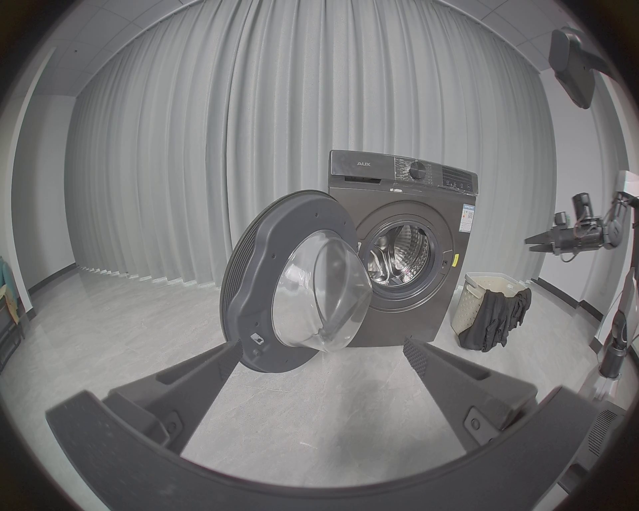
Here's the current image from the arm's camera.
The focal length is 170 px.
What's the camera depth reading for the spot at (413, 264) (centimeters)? 75.4
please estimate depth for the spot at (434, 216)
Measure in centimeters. 55.1
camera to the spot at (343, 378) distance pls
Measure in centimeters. 61.8
